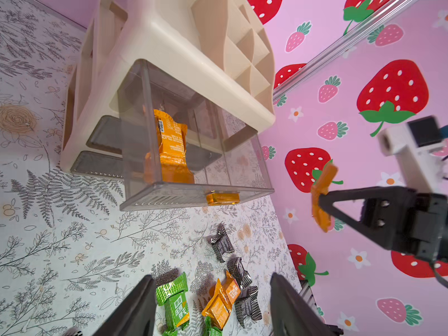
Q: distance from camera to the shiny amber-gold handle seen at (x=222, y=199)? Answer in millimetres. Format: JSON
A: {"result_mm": 214}
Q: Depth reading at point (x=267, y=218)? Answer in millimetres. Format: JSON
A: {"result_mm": 648}
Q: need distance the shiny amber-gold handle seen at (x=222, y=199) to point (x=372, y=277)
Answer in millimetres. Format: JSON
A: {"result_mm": 703}
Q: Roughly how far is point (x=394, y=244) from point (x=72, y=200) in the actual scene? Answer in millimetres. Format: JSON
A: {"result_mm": 405}
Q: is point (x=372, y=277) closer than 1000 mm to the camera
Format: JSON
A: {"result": true}
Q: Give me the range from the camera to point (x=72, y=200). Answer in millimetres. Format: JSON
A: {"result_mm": 258}
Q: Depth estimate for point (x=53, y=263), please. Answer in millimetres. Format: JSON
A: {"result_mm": 219}
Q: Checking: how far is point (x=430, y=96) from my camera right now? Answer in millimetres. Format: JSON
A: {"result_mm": 584}
